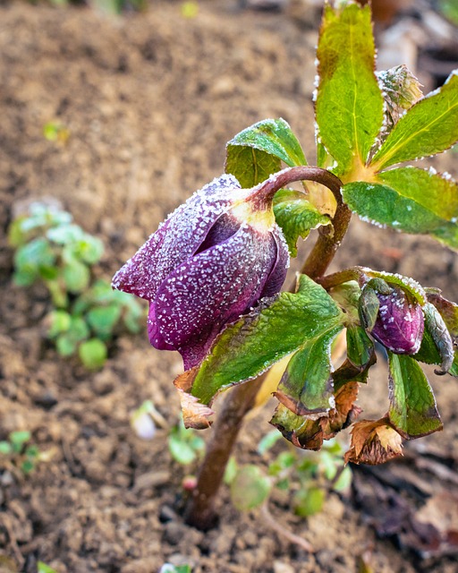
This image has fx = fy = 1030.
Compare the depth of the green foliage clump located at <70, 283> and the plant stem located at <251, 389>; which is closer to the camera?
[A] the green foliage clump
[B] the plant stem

[B]

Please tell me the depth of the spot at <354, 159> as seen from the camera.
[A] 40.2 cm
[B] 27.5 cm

[B]

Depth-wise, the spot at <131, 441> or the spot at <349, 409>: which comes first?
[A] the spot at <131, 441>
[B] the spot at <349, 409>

[B]

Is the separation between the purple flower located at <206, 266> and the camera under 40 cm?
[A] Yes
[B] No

[A]

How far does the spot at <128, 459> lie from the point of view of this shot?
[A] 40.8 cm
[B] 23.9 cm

[A]

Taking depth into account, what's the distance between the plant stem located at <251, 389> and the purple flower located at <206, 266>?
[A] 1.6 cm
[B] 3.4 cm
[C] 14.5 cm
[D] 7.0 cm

[D]

